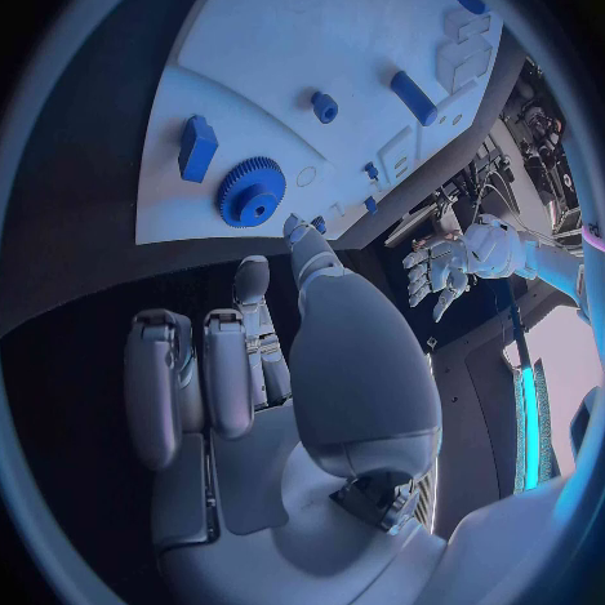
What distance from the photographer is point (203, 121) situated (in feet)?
0.207

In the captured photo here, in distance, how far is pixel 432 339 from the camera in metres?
2.232

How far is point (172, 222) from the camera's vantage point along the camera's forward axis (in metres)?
0.110

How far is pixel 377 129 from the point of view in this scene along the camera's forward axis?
13.8 cm

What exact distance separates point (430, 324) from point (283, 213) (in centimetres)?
289.3

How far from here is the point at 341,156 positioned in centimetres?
14.8

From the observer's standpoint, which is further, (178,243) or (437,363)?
(437,363)

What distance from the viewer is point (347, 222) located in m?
0.347

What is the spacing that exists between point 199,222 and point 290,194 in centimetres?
9.6

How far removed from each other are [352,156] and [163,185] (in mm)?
180

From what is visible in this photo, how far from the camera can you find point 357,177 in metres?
0.210

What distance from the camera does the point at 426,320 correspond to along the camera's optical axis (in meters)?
2.287

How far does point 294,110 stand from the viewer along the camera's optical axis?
80 mm

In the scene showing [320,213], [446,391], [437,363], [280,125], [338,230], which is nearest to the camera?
[280,125]

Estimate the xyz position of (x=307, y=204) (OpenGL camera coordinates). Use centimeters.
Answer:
(0.7, 10.0, -20.7)

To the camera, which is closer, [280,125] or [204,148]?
[204,148]

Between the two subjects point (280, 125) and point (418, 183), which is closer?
point (280, 125)

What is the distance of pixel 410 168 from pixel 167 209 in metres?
0.364

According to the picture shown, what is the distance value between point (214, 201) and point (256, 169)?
0.140 ft

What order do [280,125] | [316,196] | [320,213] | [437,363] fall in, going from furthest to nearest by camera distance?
[437,363] → [320,213] → [316,196] → [280,125]

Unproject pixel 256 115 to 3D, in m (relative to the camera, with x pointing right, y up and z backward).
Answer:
(-0.028, 0.093, -0.082)

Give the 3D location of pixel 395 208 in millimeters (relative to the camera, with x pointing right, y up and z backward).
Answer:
(284, 230, -458)

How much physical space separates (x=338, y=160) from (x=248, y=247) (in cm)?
14.3
